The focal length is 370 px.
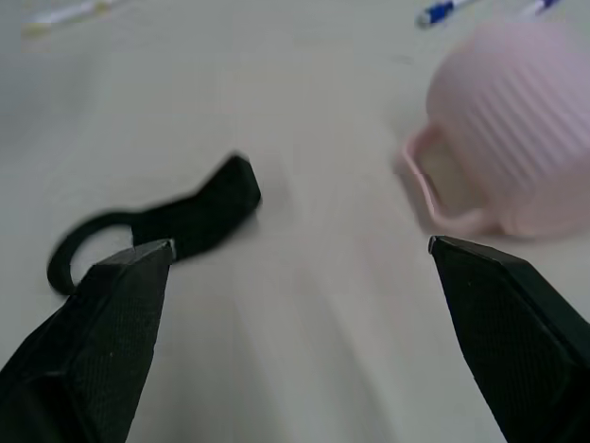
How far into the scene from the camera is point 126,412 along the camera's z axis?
2.72 inches

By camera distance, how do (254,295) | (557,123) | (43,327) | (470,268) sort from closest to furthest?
1. (43,327)
2. (470,268)
3. (557,123)
4. (254,295)

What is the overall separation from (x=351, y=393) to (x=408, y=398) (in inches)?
1.01

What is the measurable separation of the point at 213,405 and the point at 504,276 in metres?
0.153

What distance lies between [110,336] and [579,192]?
7.59 inches

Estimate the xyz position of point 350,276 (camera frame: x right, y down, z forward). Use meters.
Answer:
(0.031, 0.031, 0.211)

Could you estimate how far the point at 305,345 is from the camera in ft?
0.627

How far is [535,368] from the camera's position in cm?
6.2

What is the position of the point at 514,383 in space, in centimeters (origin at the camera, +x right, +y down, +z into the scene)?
(4.0, 2.9, 6.8)

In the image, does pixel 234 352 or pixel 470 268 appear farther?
pixel 234 352

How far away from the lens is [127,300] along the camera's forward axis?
0.072 meters

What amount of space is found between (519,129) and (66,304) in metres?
0.190

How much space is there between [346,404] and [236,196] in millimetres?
131

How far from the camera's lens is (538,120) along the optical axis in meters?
0.168

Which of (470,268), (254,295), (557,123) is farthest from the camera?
(254,295)

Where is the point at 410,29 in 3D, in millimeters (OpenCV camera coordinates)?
(109, -181, 350)

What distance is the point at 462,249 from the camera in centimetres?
8.7

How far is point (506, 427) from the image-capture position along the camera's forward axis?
0.070m

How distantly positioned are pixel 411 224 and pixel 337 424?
0.117 m

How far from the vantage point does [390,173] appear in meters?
0.251

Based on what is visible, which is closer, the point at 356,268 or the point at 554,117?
the point at 554,117

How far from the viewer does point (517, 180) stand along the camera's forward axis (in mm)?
176

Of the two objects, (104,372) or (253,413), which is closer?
(104,372)
